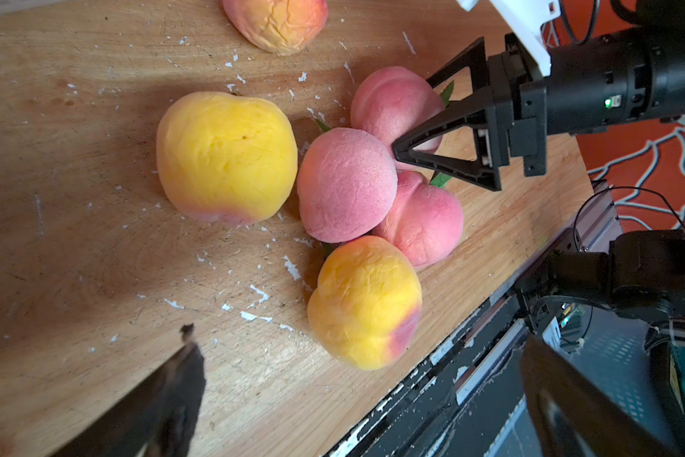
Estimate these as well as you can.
What tool-frame translation puts the tip on the yellow peach located at x=226, y=156? No need to be exact. Write numbers in words.
Answer:
six centimetres to the left, three centimetres up and eight centimetres forward
